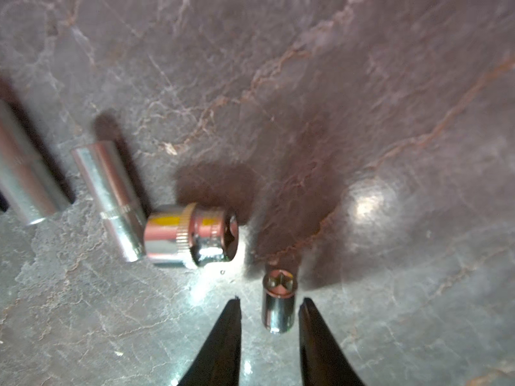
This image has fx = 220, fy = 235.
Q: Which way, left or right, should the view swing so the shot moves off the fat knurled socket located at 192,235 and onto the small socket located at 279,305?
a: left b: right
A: b
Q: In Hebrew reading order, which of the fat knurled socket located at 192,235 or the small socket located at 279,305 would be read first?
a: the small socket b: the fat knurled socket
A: a
